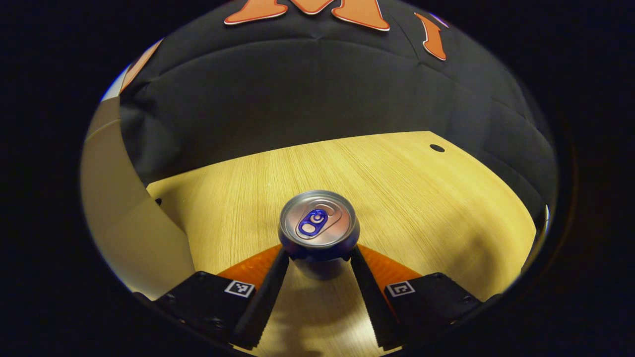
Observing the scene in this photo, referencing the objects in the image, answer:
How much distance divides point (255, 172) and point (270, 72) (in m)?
0.266

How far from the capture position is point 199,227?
23.3 cm

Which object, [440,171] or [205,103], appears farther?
[440,171]

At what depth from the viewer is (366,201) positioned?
0.270 m

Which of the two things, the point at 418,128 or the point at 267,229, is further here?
the point at 418,128

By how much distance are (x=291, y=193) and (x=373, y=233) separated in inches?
6.65

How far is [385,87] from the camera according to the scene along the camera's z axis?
0.348m

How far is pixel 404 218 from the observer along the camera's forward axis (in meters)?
0.232

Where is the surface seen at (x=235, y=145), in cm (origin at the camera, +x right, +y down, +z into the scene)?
(-22.0, -11.1, 38.0)

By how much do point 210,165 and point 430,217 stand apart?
56.5cm

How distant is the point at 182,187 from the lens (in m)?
0.326

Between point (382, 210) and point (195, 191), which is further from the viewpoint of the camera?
point (195, 191)

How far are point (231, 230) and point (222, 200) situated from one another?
0.313 feet

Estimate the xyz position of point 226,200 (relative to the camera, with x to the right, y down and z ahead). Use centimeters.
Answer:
(-18.8, 4.5, 29.2)

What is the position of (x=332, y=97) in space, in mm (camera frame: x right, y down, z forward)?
(38, -239, 346)

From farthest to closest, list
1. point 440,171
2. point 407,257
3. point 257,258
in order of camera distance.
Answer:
1. point 440,171
2. point 407,257
3. point 257,258

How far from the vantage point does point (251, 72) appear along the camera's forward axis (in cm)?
23.5

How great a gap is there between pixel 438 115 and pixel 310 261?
77.2 cm

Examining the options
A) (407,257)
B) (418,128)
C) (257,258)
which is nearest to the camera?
(257,258)

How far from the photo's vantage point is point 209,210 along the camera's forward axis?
0.268 meters

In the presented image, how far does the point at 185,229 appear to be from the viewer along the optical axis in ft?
0.735

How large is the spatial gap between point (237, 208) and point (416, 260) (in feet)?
1.053

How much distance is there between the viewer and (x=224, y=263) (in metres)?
0.182
